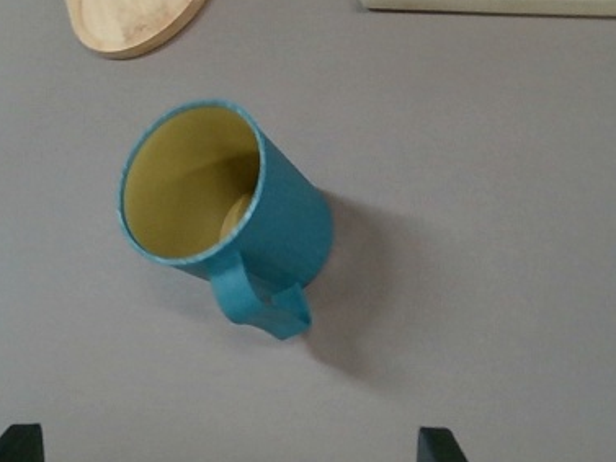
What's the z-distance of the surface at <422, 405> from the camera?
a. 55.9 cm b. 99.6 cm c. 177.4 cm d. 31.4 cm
d

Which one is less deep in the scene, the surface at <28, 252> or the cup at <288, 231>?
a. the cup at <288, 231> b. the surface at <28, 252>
a

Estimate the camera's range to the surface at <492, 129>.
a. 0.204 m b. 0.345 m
b

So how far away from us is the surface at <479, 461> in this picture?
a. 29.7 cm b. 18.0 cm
a

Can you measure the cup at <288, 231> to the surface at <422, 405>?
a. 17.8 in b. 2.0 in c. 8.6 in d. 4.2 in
d

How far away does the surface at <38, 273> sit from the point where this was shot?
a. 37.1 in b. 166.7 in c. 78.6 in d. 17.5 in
d

